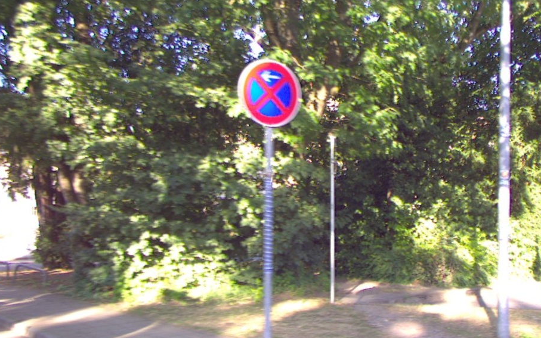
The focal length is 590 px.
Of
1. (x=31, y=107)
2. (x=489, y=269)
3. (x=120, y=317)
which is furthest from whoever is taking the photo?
(x=489, y=269)

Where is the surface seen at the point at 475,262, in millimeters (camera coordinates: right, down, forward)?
(4996, 2194, 14275)

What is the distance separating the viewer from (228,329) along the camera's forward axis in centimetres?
777

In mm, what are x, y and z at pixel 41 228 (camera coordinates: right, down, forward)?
(-7039, 1782, 18139)

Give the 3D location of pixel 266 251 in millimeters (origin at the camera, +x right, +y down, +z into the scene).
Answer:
(-78, 1563, 11527)

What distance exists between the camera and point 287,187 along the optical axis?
1081cm

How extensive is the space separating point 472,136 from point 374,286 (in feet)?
22.3

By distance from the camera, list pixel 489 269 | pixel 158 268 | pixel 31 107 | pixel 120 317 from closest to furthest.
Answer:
pixel 120 317 → pixel 158 268 → pixel 31 107 → pixel 489 269

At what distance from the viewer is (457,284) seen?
13.8m

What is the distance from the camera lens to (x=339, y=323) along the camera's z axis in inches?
330

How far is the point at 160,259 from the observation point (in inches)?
441

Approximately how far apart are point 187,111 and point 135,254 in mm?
2781

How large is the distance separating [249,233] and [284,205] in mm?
1025

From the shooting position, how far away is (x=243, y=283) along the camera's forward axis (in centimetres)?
1114

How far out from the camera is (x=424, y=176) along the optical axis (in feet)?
53.9

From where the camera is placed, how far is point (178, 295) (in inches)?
408

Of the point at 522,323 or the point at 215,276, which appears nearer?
the point at 522,323

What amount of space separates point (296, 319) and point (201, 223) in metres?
3.22

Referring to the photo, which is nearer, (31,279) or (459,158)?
(31,279)

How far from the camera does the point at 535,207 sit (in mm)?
16449

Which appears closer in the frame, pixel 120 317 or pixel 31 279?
pixel 120 317

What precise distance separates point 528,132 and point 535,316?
343 inches

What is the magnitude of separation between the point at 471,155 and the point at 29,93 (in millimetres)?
12205
